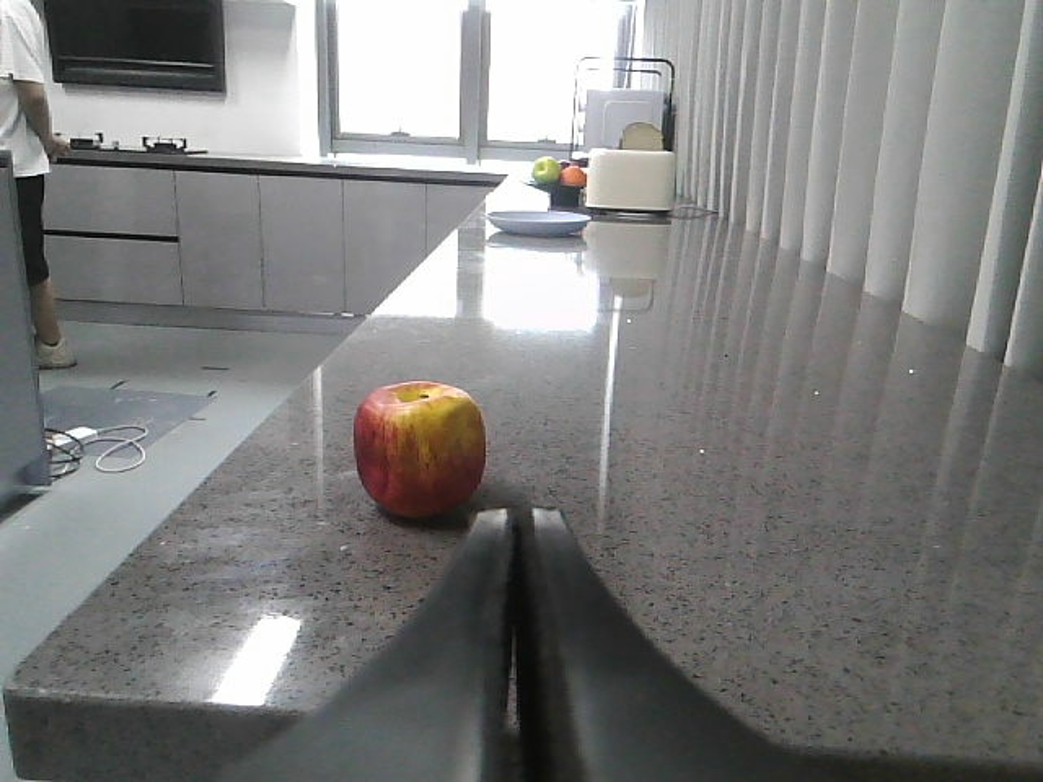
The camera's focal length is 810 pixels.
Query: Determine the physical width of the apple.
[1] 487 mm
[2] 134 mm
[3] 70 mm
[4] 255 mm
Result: [3] 70 mm
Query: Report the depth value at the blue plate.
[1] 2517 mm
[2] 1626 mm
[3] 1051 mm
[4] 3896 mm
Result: [2] 1626 mm
